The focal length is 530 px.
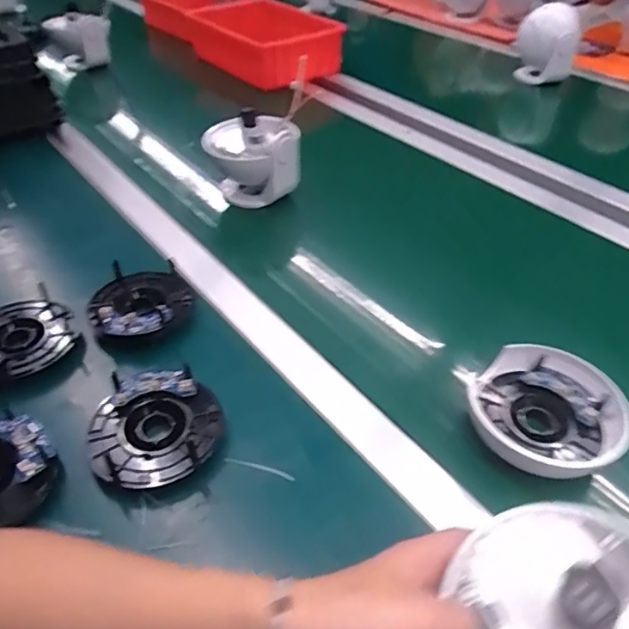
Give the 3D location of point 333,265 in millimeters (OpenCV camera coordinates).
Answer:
(29, -73, 803)

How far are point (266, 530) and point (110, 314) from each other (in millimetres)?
242

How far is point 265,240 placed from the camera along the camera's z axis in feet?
2.515

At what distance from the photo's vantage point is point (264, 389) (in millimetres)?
455

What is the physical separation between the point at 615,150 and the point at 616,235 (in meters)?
0.574

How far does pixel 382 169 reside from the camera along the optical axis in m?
0.739

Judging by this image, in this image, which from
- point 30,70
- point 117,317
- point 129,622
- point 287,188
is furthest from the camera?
point 30,70

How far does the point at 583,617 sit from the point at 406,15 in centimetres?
143.9

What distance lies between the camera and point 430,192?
2.582ft

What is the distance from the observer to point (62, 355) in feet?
1.574

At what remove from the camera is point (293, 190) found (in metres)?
0.708

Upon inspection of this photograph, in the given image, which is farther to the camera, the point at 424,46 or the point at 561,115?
the point at 424,46

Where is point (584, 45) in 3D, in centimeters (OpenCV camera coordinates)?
(63.3, -62.9, 125.2)

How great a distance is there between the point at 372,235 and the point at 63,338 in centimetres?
46.2

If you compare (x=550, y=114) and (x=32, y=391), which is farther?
(x=550, y=114)

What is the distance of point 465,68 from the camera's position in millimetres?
1371

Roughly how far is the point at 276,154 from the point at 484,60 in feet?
3.129

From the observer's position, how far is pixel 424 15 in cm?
136.3

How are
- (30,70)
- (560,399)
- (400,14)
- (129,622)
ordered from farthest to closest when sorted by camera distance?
(400,14) > (30,70) > (560,399) > (129,622)

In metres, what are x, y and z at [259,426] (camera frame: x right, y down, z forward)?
(-0.046, 0.092, 0.440)

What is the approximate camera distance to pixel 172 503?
1.293 ft

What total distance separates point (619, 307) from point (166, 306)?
2.238ft

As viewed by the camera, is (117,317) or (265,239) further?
(265,239)
